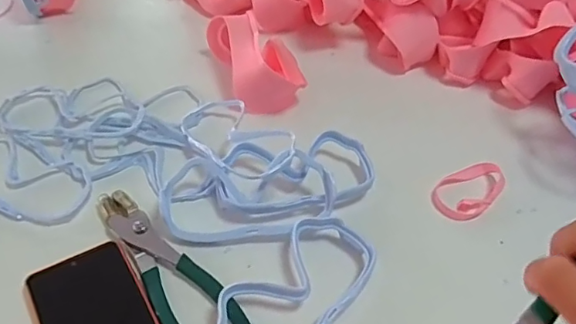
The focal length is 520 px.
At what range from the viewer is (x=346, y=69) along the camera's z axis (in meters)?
0.65

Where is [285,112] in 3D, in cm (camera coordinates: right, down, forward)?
(-0.3, -5.6, 58.3)

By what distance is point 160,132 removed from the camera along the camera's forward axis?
535 mm

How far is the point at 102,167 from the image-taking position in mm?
497

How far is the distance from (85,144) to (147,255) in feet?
0.49

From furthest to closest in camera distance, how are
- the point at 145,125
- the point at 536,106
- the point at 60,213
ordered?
the point at 536,106, the point at 145,125, the point at 60,213

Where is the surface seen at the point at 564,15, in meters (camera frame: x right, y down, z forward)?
(0.305, -0.161, 0.570)

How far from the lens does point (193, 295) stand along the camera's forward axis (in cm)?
42.2

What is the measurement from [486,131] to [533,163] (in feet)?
0.20

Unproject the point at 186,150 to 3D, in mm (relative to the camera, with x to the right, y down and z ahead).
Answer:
(-103, -11, 526)

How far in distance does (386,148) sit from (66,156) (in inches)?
12.77

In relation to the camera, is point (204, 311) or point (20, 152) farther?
point (20, 152)

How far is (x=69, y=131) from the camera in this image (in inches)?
20.18

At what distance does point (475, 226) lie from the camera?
0.49 m

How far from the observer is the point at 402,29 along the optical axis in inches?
25.47

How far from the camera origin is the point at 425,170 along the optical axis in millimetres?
544

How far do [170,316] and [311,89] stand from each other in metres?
0.32

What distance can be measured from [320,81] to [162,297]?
32.1cm

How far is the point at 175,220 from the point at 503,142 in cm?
36.8

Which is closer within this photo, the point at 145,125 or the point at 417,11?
the point at 145,125

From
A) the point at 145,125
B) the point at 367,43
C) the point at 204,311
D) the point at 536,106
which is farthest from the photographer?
the point at 367,43

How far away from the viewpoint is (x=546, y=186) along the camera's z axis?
1.778ft

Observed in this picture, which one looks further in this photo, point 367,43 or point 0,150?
point 367,43
